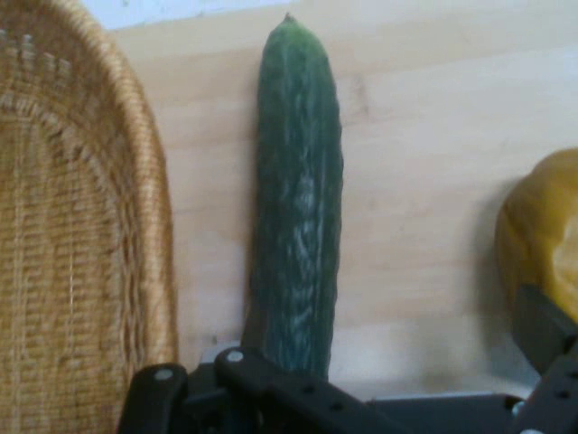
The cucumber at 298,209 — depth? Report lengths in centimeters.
Roughly 22.9 cm.
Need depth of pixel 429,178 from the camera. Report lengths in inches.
Roughly 10.2 in.
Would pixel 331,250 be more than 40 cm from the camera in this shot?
No.
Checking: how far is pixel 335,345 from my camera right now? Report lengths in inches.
Roughly 9.8 in.
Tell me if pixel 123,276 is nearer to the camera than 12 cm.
No.
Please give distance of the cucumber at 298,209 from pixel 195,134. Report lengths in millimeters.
Roughly 79 mm.
